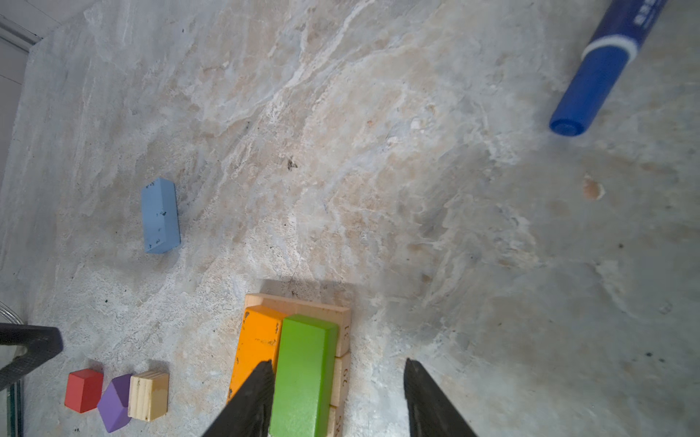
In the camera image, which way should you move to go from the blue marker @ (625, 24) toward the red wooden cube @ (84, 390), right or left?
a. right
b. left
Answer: b.
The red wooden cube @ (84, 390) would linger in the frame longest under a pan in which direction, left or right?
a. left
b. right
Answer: a.
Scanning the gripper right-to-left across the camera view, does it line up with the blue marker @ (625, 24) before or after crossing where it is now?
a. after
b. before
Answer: b.
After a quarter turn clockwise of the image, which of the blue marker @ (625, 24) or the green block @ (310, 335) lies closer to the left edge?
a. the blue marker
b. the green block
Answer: b.
